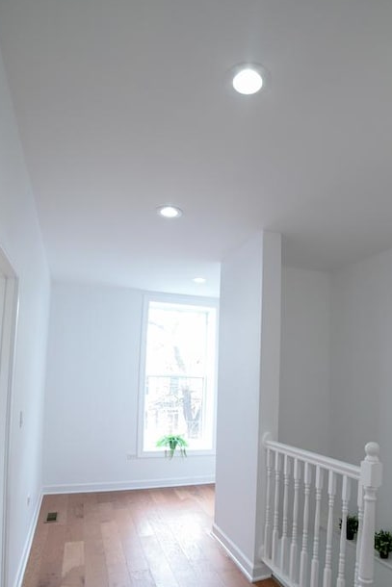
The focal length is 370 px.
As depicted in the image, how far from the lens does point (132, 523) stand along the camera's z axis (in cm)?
335

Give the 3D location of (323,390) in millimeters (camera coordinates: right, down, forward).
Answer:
(1308, 1006, 3597)

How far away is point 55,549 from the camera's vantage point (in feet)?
9.18

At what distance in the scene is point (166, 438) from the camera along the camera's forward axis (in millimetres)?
4612

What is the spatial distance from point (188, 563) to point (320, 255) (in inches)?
111

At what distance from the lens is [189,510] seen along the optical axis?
369cm

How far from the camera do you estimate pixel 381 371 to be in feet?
9.93

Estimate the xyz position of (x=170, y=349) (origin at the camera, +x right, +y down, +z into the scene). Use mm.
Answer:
(-325, 805, 5019)

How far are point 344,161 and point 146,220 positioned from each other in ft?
4.63

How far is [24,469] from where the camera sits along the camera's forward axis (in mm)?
2669

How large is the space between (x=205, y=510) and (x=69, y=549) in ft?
4.83

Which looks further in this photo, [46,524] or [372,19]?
[46,524]

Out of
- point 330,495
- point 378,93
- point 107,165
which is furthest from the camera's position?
point 107,165

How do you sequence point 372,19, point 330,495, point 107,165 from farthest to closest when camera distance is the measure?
point 107,165
point 330,495
point 372,19

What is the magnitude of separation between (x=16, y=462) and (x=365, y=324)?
298cm

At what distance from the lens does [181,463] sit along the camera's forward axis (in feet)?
15.2

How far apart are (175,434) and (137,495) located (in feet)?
2.91

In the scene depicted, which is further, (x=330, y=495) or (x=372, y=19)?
(x=330, y=495)

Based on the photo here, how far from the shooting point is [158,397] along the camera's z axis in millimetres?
4831

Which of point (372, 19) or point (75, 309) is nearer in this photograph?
point (372, 19)

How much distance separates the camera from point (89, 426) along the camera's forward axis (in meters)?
4.47

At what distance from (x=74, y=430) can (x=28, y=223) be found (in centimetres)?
289

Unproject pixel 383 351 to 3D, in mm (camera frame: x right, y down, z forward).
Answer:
(1631, 517, 3053)
